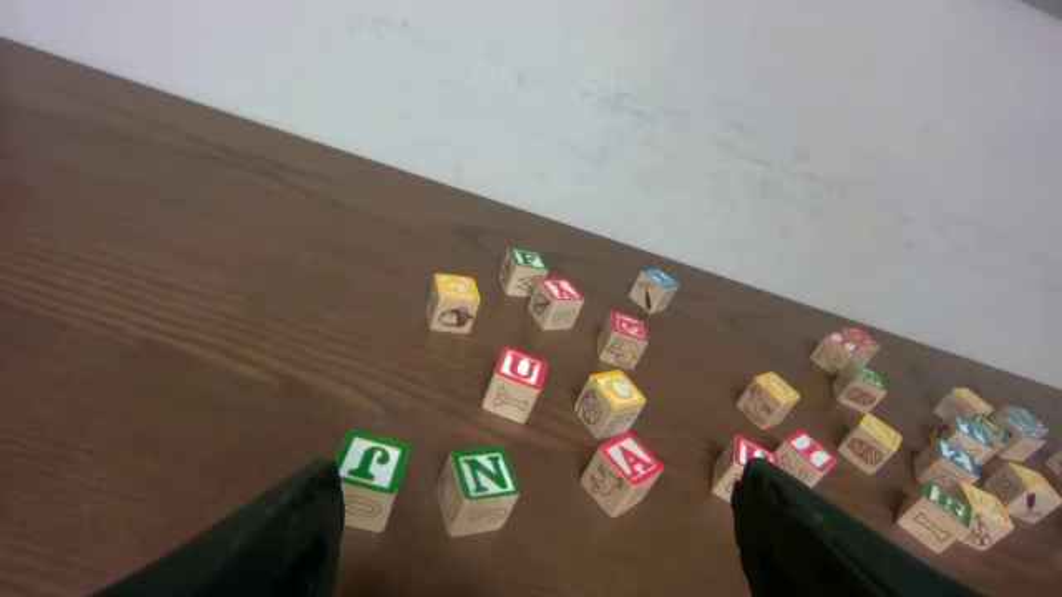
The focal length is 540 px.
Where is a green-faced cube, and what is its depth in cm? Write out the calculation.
Position in the image: (374, 456)
Endpoints: (357, 526), (377, 437)
Size in the image = sqrt((377 - 357)^2 + (526 - 437)^2) = 91 px
Real size: about 4.0 cm
Distance = focal length * real size / size in the image = 540 * 4.0 / 91 = 23.7 cm
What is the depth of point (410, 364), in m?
0.35
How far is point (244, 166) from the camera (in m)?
0.48
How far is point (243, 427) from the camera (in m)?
0.27
